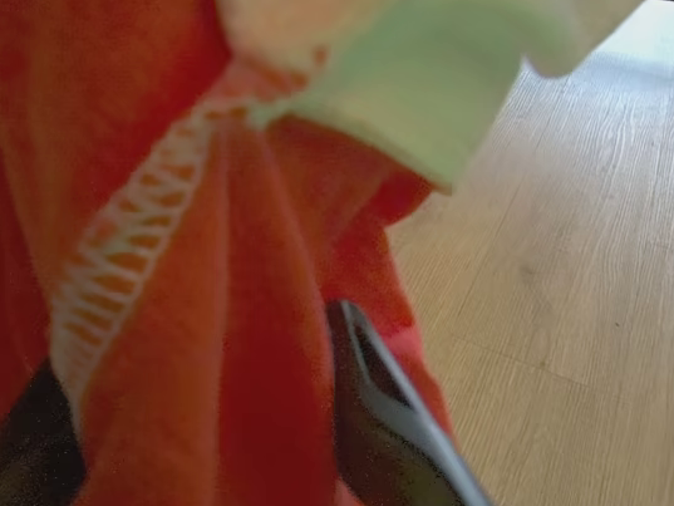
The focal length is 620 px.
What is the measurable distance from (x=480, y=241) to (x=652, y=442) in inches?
12.32

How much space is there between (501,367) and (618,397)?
0.375 feet

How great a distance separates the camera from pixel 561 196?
98.3 cm

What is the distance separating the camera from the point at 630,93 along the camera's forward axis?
125.0cm

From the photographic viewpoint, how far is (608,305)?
32.17 inches

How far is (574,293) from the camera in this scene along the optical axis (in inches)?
32.63

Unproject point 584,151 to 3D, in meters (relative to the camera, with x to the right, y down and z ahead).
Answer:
(0.389, -0.166, 1.087)

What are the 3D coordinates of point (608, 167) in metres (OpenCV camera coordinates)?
(0.410, -0.134, 1.050)

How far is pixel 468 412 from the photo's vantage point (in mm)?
678

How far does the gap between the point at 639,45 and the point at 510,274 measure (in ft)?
2.787

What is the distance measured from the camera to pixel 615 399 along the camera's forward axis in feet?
2.335

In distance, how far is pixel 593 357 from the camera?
75.5cm

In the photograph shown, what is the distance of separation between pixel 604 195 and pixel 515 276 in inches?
9.91

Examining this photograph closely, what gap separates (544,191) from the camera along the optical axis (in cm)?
99.0

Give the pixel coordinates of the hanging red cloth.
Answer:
(112, 86)
